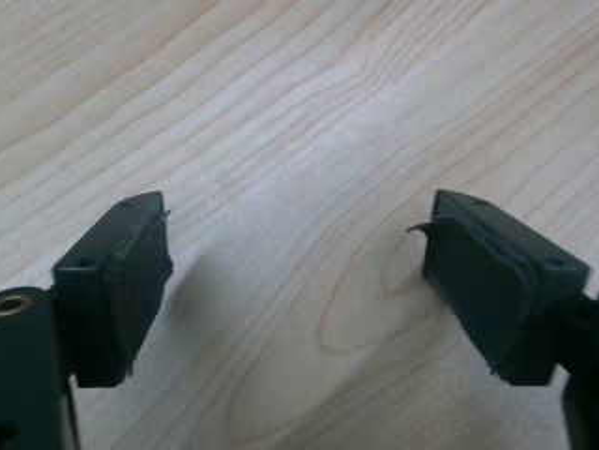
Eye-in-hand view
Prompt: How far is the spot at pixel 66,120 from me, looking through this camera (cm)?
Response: That's 13.1 cm.

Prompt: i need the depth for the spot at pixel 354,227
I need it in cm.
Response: Looks like 11.5 cm.

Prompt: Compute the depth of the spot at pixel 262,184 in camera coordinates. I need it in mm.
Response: Roughly 121 mm.

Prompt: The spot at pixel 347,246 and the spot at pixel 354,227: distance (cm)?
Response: Straight line: 0.6 cm.

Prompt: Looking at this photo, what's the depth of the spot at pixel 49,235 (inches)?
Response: 4.5 in from the camera.

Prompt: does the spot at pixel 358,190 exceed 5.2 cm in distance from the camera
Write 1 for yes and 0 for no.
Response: 1

